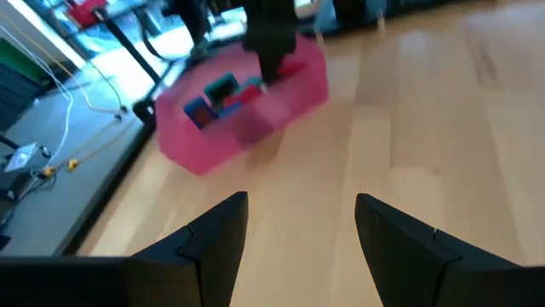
In the left-right direction, the red tray at (x=248, y=112) is displaced from the claw by 4.6 centimeters to the left.
The fingertips would come level with the red tray at (x=248, y=112) after a forward move of 26.2 centimeters.
